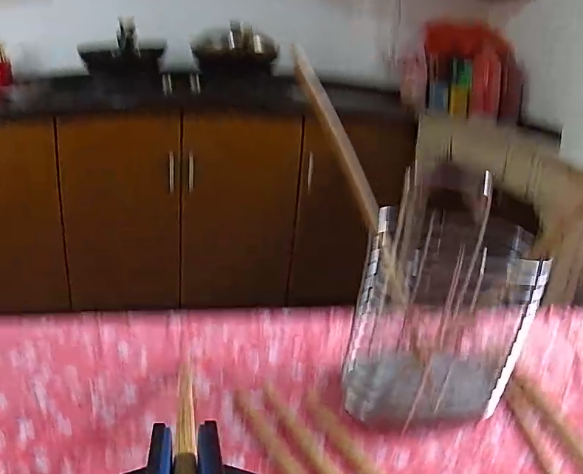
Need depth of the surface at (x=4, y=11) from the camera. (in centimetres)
~141 centimetres
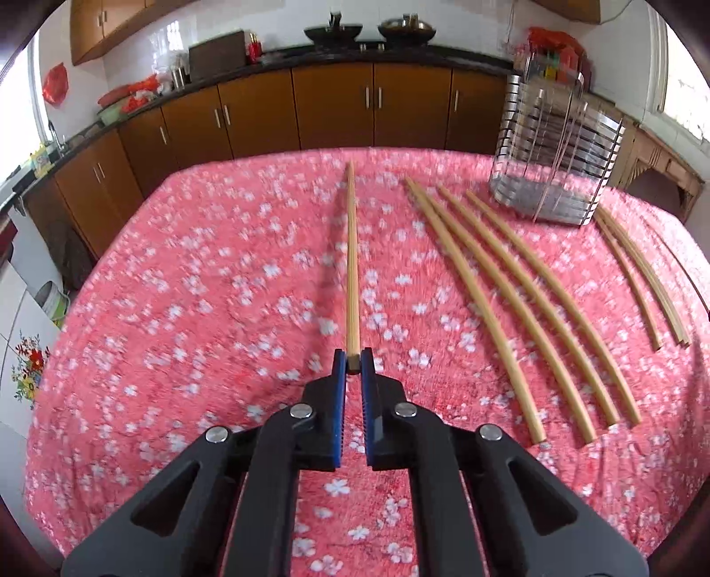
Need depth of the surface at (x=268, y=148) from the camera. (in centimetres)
~122 centimetres
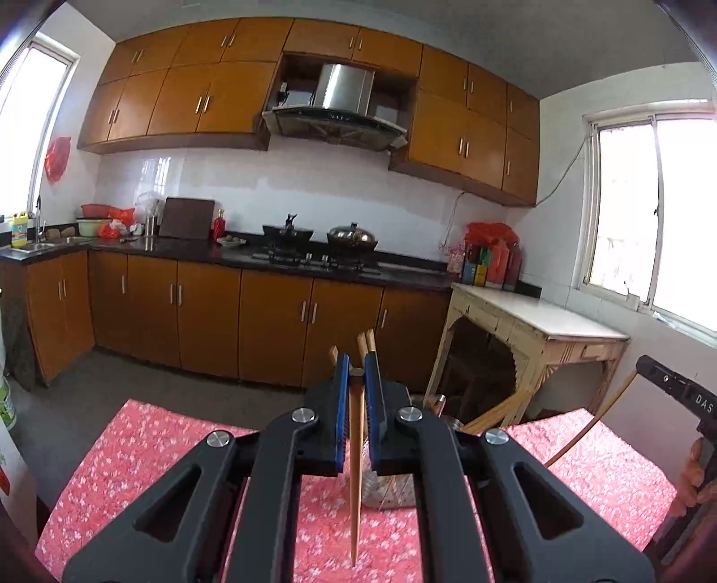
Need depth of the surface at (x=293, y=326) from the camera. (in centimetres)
~141 centimetres
